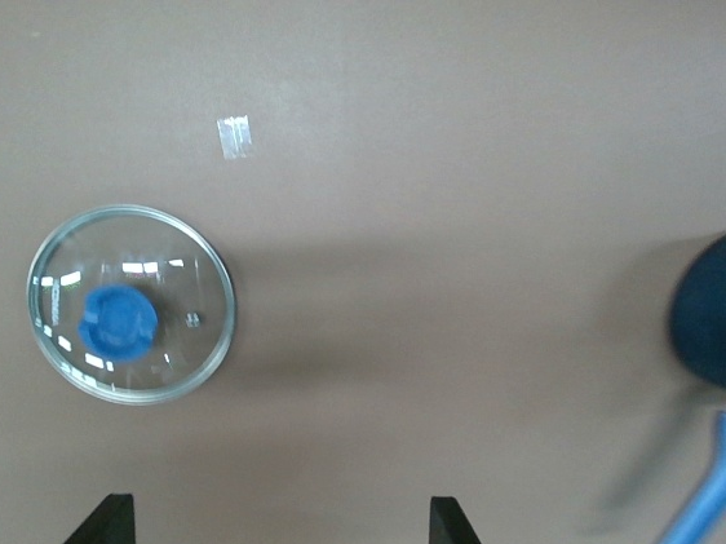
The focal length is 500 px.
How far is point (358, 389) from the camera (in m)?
0.47
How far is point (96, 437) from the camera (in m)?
0.46
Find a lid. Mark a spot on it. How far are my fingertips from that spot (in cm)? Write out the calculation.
Where the fingertips would meet: at (285, 505), depth ≈ 16.4 cm
Lid: at (133, 297), depth ≈ 39.0 cm
Forward = object depth - fingertip depth = 39.0 - 16.4 = 22.6 cm
Right of the fingertips ≈ -13.2 cm
Down from the fingertips ≈ -7.6 cm
Straight-line distance = √(forward² + right² + down²) = √(22.6² + (-13.2)² + (-7.6)²) = 27.3 cm
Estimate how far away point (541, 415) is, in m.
0.49
